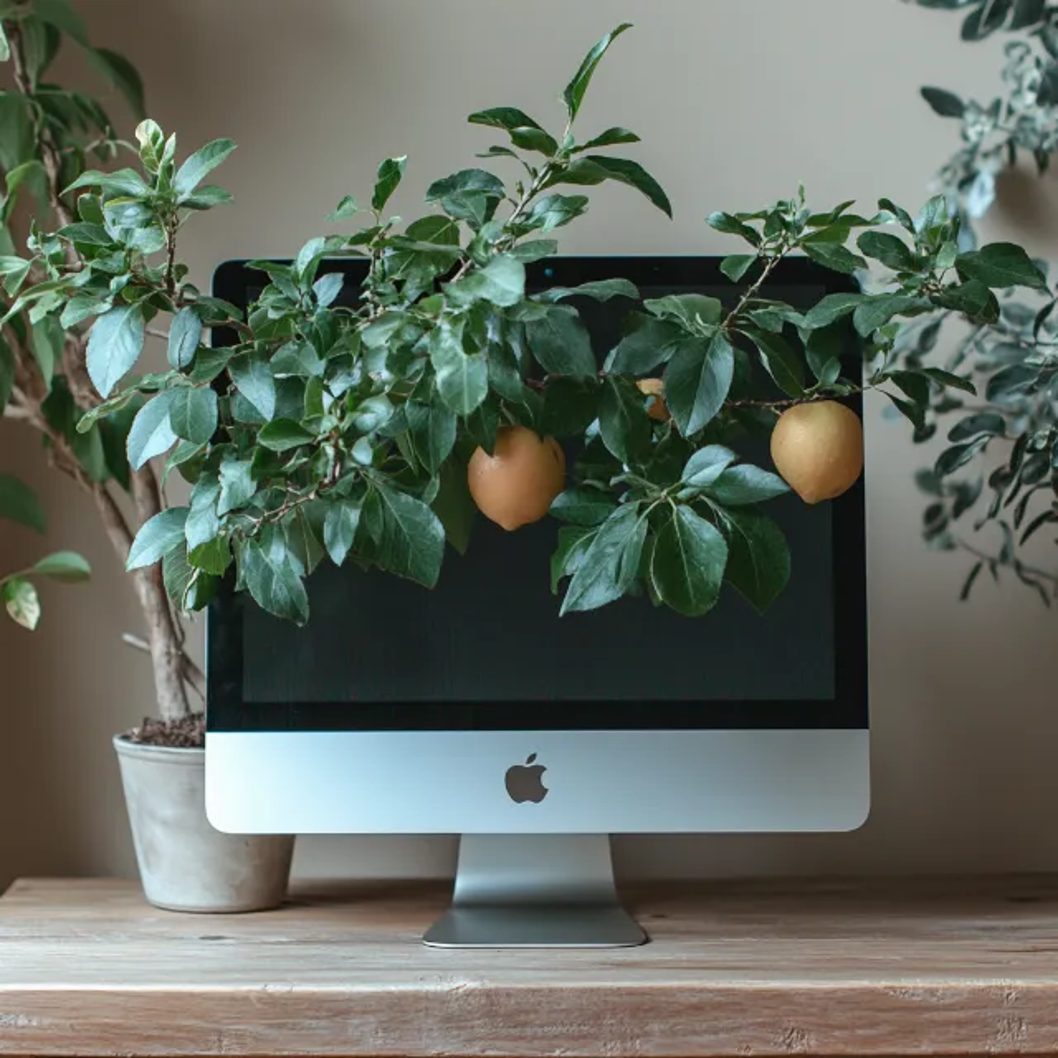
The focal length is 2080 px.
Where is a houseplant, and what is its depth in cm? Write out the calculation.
Position in the image: (491, 374)
Edges: (12, 308), (954, 374)
Span in the image = √((954 − 12)² + (374 − 308)²) = 944 px
True span ≈ 67.9 cm
Distance from the camera = focal length × true span ÷ span in the image = 2080 × 67.9 ÷ 944 = 149.6 cm
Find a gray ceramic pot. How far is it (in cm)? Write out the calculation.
Position in the image: (192, 838)
Edges: (114, 739), (258, 910)
Span in the image = √((258 − 114)² + (910 − 739)²) = 224 px
True span ≈ 18.7 cm
Distance from the camera = focal length × true span ÷ span in the image = 2080 × 18.7 ÷ 224 = 173.6 cm
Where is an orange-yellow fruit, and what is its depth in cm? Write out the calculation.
Position in the image: (516, 476)
Edges: (485, 514), (551, 437)
Span in the image = √((551 − 485)² + (514 − 437)²) = 101 px
True span ≈ 7.5 cm
Distance from the camera = focal length × true span ÷ span in the image = 2080 × 7.5 ÷ 101 = 154.5 cm
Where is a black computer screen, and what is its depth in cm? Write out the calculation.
Position in the image: (572, 655)
Edges: (235, 670), (860, 600)
Span in the image = √((860 − 235)² + (670 − 600)²) = 629 px
True span ≈ 50.9 cm
Distance from the camera = focal length × true span ÷ span in the image = 2080 × 50.9 ÷ 629 = 168.3 cm
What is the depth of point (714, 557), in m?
1.431
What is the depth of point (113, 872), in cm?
196.6
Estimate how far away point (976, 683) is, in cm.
196.4
